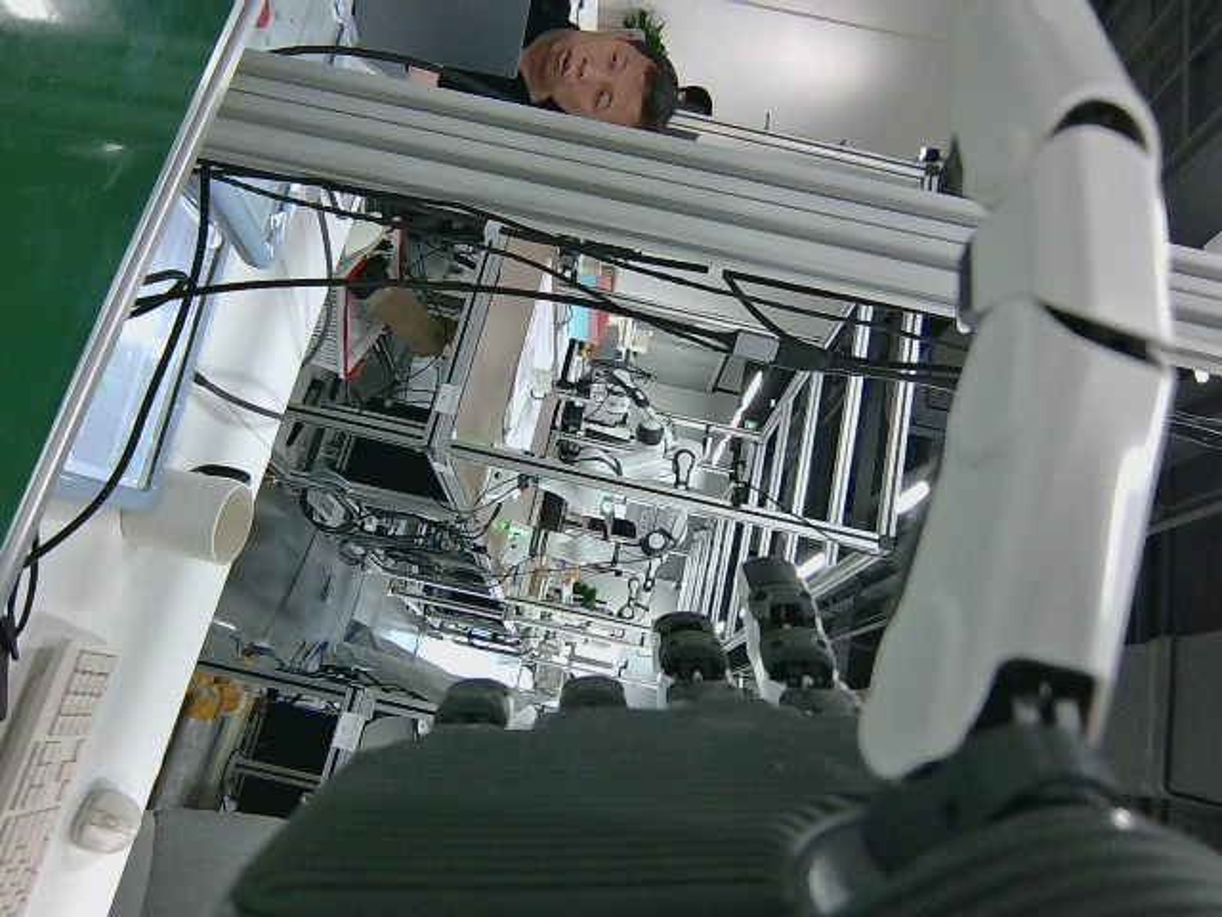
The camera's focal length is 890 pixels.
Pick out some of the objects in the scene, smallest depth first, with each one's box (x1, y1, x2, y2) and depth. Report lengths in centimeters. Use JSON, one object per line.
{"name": "white keyboard", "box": [0, 642, 115, 917], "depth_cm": 75.2}
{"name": "white paper roll", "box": [120, 468, 254, 565], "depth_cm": 85.0}
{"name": "white computer mouse", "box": [71, 789, 143, 854], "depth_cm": 89.7}

